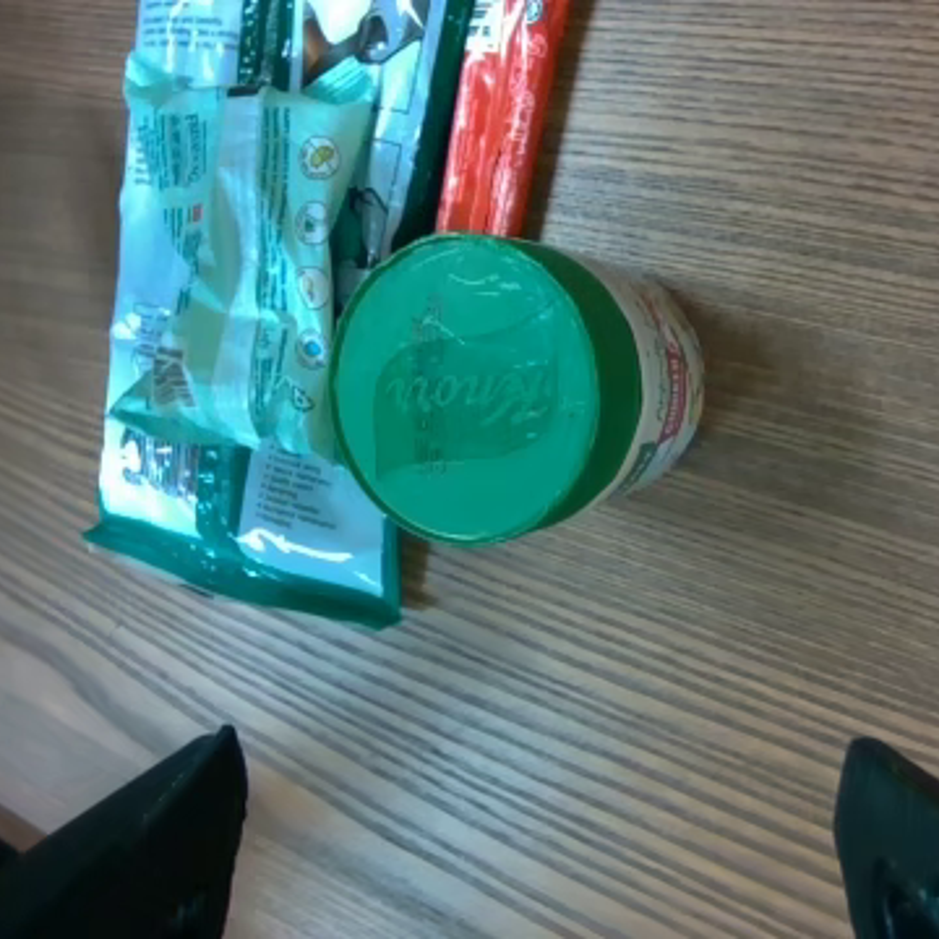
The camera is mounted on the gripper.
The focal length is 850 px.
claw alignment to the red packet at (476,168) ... left 1 in, then up 2 in
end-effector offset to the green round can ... left 0 in, then up 1 in, then forward 4 in
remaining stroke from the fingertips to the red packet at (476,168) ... 8 in
